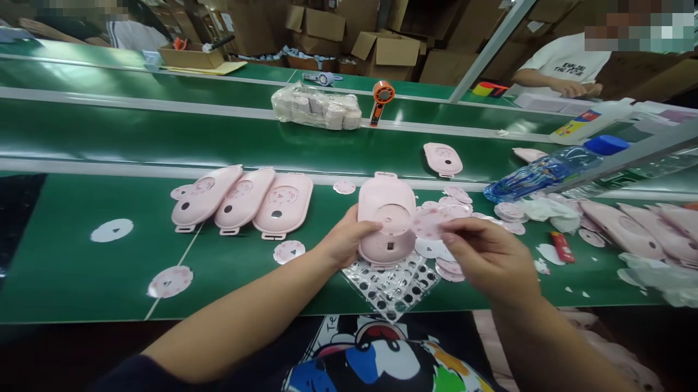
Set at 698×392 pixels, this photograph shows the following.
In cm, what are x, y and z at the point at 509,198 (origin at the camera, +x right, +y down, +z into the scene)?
(36.5, 0.5, 39.0)

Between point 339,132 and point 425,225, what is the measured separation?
1.730 feet

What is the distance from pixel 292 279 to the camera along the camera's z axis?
0.655 ft

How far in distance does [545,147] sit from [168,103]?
1363 millimetres

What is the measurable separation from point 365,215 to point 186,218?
302 mm

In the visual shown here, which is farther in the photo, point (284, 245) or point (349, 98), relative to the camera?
point (349, 98)

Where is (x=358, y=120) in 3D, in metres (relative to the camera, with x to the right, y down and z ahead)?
(0.029, -0.312, 0.530)

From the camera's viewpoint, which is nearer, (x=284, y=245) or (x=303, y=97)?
(x=284, y=245)

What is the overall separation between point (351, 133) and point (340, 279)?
561 millimetres

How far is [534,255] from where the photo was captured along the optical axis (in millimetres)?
345

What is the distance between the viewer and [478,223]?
172mm

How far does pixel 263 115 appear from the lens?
53.2cm

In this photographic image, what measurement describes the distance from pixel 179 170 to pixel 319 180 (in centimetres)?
31.6

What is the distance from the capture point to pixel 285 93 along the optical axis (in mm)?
481

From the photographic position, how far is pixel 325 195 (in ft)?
1.230

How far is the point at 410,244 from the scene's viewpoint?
0.854ft

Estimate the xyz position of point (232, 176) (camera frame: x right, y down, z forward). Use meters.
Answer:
(-0.227, -0.052, 0.335)

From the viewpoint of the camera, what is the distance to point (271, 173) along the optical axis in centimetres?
34.5

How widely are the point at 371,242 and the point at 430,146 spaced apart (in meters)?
0.451

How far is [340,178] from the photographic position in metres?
0.411
